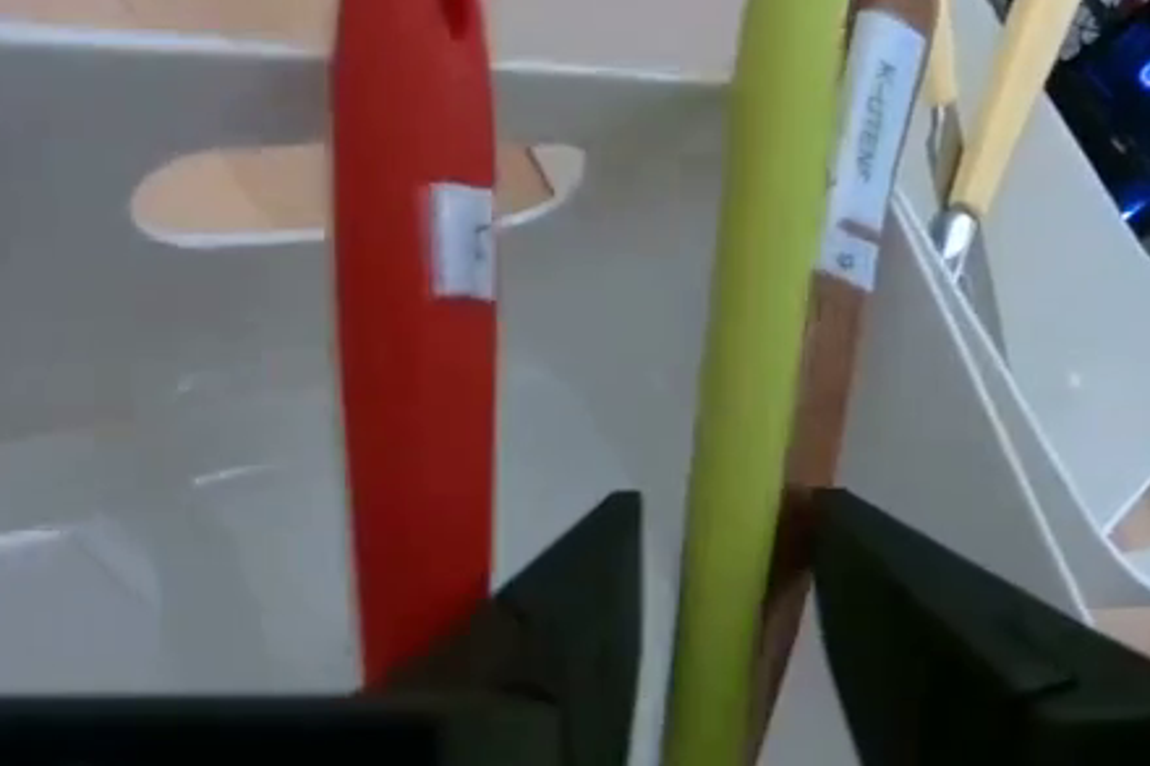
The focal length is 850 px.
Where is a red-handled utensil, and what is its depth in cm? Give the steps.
Position in the image: (414, 152)
Edge pixels: (338, 294), (495, 294)
Apparent size = 495 - 338 = 157 px
True size ≈ 1.5 cm
Distance = focal length × true size / apparent size = 850 × 1.5 / 157 = 8.1 cm
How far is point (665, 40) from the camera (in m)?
0.158
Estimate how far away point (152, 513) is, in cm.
13.5
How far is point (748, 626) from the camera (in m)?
0.087
